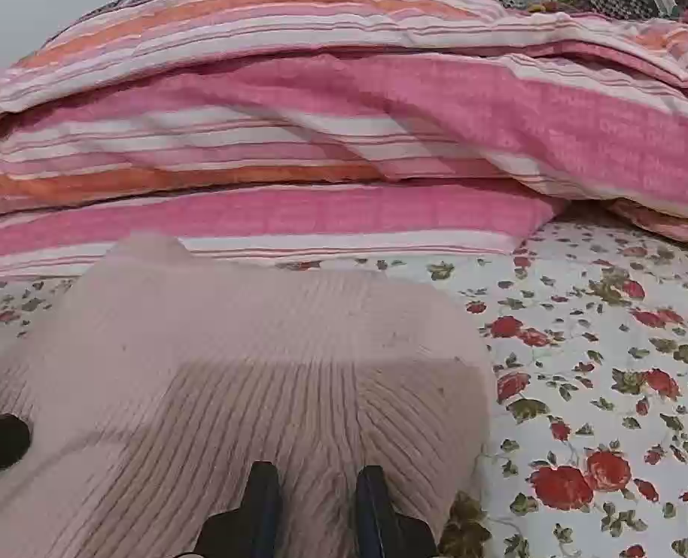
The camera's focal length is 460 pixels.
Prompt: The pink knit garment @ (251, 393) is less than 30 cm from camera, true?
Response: Yes

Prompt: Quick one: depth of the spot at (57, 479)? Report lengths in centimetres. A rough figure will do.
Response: 12 cm

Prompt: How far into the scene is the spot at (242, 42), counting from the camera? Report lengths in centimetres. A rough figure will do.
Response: 33 cm

